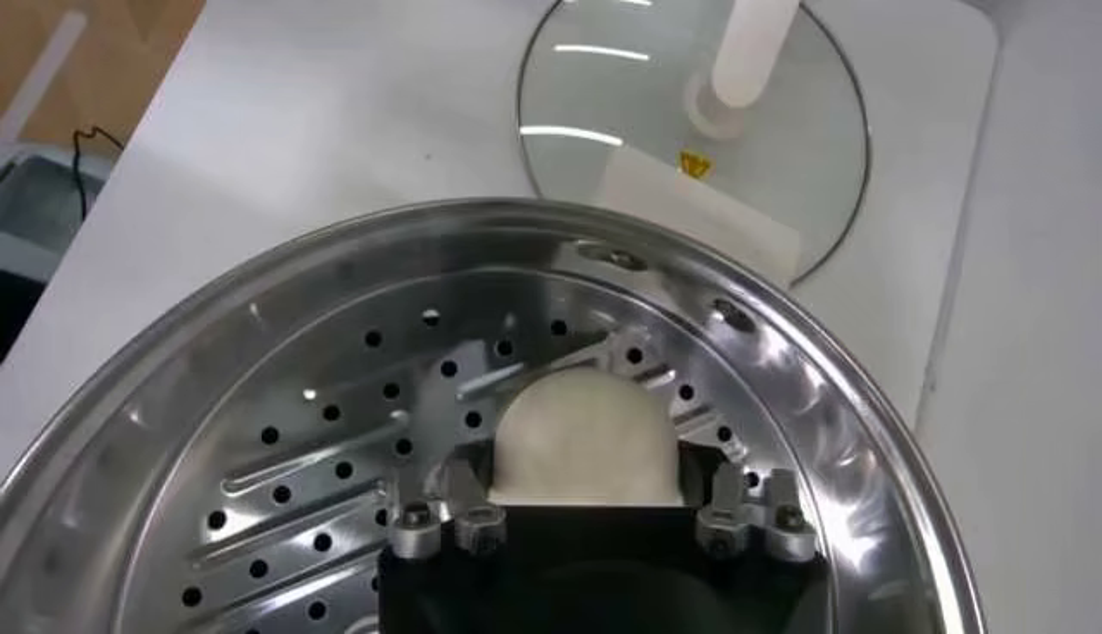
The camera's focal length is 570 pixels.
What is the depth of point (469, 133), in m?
0.411
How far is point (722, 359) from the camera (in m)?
0.234
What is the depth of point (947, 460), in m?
0.415
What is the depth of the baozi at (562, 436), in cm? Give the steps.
True size ≈ 7.6 cm
Endpoints: (495, 436), (677, 436)
Apparent size = 677 - 495 = 182 px
Distance from the camera = focal length * true size / apparent size = 570 * 7.6 / 182 = 23.8 cm
